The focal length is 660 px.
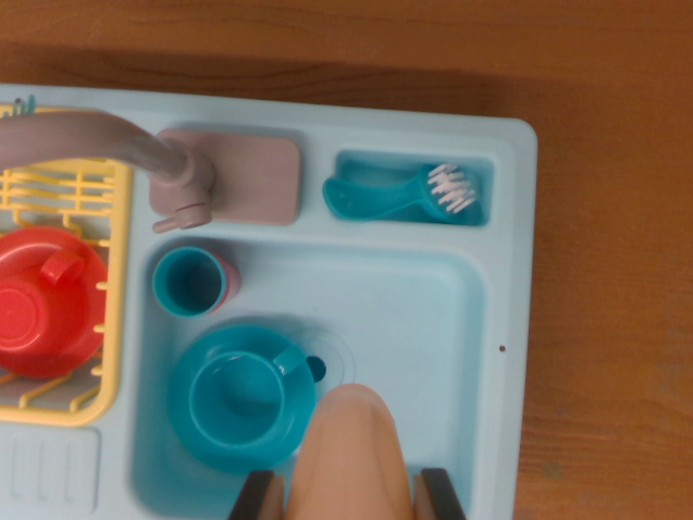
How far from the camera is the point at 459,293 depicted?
443mm

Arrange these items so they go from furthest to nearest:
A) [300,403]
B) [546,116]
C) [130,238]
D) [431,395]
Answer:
[546,116], [431,395], [300,403], [130,238]

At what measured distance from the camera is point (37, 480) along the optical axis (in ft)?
1.293

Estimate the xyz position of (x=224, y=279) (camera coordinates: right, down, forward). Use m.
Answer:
(-0.071, 0.011, 0.385)

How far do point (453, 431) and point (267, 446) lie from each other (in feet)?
0.404

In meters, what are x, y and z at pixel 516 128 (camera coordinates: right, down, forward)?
(0.097, -0.075, 0.383)

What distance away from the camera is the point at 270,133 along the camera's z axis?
38.6 cm

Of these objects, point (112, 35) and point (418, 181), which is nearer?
point (418, 181)

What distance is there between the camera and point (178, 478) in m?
0.443

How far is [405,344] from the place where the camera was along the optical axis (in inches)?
17.68

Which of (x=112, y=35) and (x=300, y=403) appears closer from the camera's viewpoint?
(x=300, y=403)

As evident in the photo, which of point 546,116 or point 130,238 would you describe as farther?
point 546,116

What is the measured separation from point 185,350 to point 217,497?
0.098m

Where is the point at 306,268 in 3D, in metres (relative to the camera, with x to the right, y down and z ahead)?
(-0.027, 0.006, 0.451)

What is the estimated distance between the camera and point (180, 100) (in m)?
0.391

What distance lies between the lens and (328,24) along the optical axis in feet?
1.592

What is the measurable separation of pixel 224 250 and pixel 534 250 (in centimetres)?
22.0

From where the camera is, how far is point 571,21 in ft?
1.567

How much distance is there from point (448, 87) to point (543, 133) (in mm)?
75

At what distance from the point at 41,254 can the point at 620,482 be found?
0.428 metres

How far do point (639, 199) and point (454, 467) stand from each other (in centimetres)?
23.0

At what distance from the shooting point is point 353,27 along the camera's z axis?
0.485 meters

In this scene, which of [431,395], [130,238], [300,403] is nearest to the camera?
[130,238]
